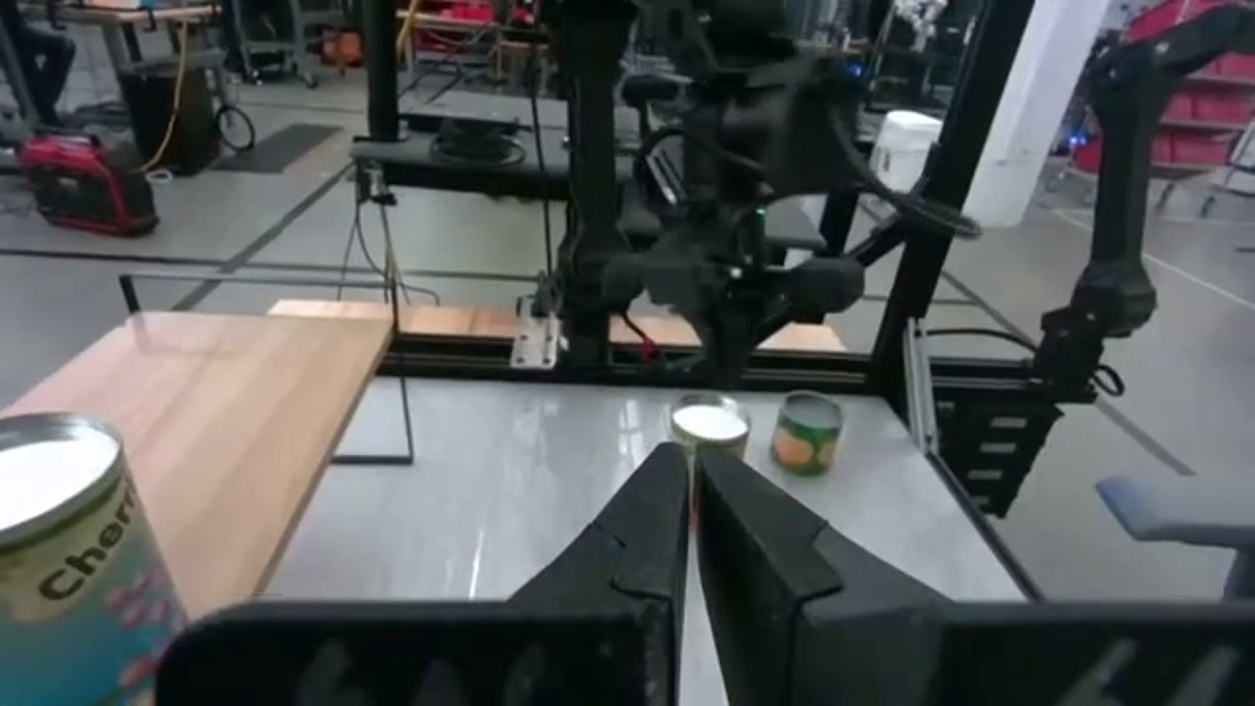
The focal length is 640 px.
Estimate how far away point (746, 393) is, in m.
0.743
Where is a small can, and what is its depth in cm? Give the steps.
Location: (808, 422)
Endpoints: (798, 473), (815, 393)
Apparent size = sqrt((815 - 798)^2 + (473 - 393)^2) = 82 px
True size ≈ 8.2 cm
Depth = focal length * true size / apparent size = 640 * 8.2 / 82 = 64.0 cm
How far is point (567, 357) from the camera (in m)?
0.729
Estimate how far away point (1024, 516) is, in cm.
184.1
